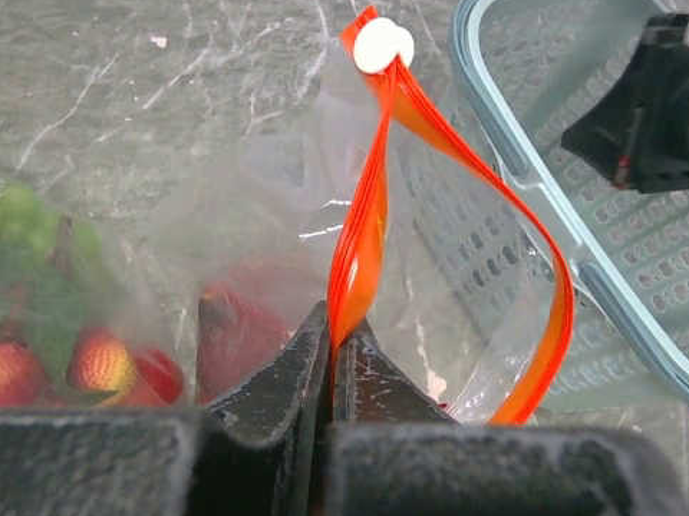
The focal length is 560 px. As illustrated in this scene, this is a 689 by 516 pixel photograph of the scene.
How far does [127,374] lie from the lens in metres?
0.269

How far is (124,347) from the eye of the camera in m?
0.284

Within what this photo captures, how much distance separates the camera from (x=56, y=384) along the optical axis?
25.7 centimetres

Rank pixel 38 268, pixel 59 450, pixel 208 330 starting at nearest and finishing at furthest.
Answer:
pixel 59 450, pixel 38 268, pixel 208 330

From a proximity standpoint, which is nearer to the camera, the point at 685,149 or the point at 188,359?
the point at 685,149

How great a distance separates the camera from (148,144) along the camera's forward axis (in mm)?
425

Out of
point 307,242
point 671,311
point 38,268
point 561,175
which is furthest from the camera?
point 561,175

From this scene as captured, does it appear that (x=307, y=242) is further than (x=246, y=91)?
No

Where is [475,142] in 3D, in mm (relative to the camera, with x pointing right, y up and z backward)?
(79, 69, -333)

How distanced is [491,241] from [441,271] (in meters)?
0.079

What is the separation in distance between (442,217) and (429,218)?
0.015 meters

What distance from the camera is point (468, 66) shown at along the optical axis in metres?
0.310

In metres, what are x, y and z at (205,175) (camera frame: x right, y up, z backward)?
(-0.104, 0.062, -0.425)

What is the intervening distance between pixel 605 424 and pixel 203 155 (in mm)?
377

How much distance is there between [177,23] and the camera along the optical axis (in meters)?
0.475

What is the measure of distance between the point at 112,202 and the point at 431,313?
247 mm

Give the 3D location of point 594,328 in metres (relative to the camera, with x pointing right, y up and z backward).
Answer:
(0.141, -0.040, -0.311)

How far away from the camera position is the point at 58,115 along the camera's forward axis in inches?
16.31

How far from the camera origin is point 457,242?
0.412m

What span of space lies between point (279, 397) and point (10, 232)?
26.3cm

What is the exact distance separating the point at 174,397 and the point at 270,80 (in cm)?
28.4

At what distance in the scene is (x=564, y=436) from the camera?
3.4cm

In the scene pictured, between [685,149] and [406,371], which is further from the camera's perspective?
[406,371]
